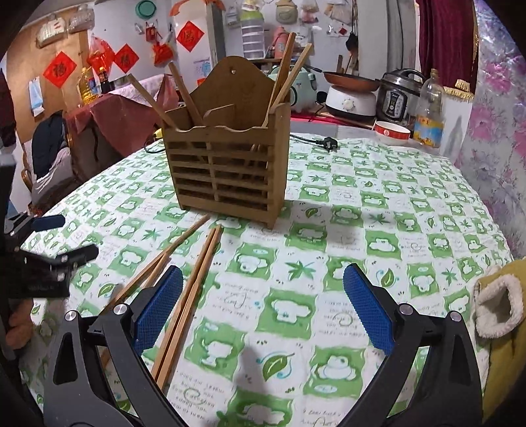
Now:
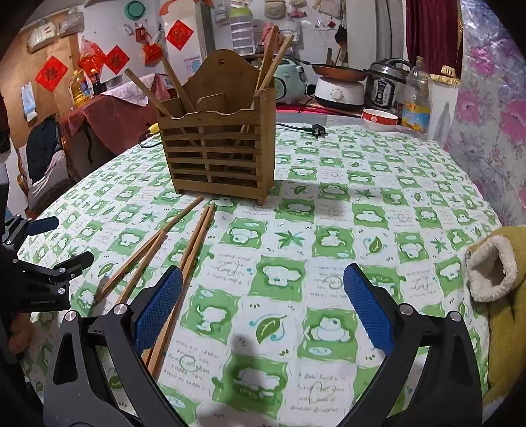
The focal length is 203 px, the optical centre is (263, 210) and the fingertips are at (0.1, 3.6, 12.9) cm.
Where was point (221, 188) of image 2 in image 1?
[229, 208]
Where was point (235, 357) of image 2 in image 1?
[240, 392]
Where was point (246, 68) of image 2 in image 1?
[259, 79]
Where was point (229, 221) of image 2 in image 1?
[236, 246]
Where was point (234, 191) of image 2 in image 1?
[242, 213]
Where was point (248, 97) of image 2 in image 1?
[260, 111]
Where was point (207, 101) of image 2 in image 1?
[216, 113]
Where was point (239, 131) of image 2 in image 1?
[250, 150]
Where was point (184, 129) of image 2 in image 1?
[191, 143]
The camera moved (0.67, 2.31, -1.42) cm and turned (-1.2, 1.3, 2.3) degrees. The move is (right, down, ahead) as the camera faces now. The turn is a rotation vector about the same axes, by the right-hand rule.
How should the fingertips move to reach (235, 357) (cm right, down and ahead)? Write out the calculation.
Same point in image 1: (240, 392)
Lens distortion: too large to triangulate
Depth by eye ≈ 11.5 cm
Right of the camera ≈ -2.0 cm
Down from the camera ≈ 10.4 cm
Offset = (right, down, depth) − fingertips = (-2.0, 10.4, 11.5) − (0.1, 3.6, 12.9) = (-2.1, 6.8, -1.4) cm
If I closed now, would that point be between the fingertips? no
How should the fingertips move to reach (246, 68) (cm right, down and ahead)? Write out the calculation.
Same point in image 1: (259, 79)
Lens distortion: too large to triangulate
Depth by eye ≈ 20.9 cm
Right of the camera ≈ -2.1 cm
Down from the camera ≈ -17.8 cm
Offset = (right, down, depth) − fingertips = (-2.1, -17.8, 20.9) − (0.1, 3.6, 12.9) = (-2.2, -21.4, 8.0) cm
If I closed now, would that point be between the fingertips? no
